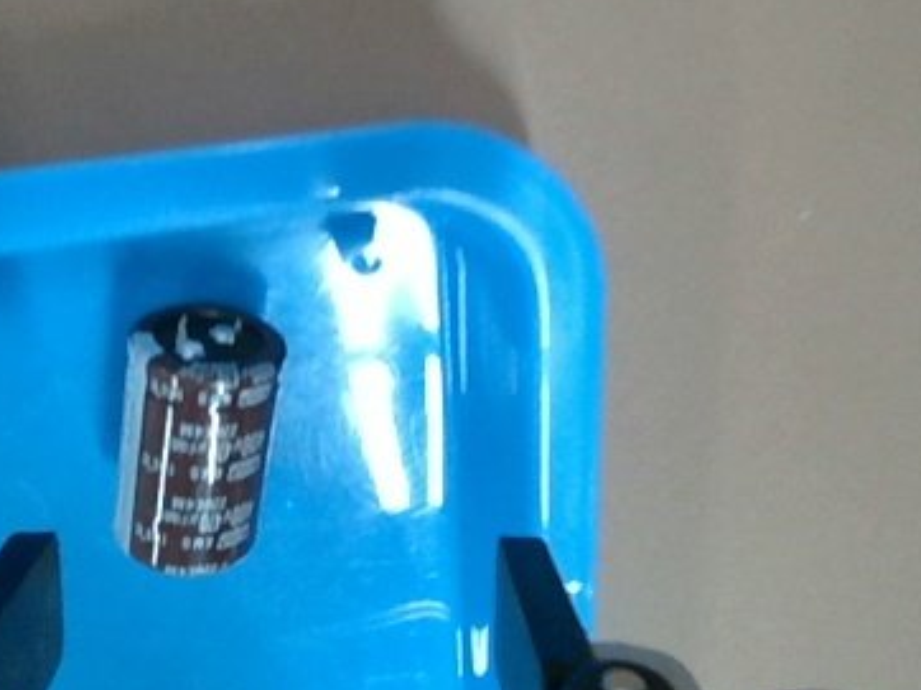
Looking through the wrist camera, do I go up or down to face the capacitor seen at column 207, row 360 head-on?
Answer: Head up to aim at the capacitor seen at column 207, row 360.
left/right distance from the fingertips to the capacitor seen at column 207, row 360
Answer: I'd say 0.5 inches to the left.
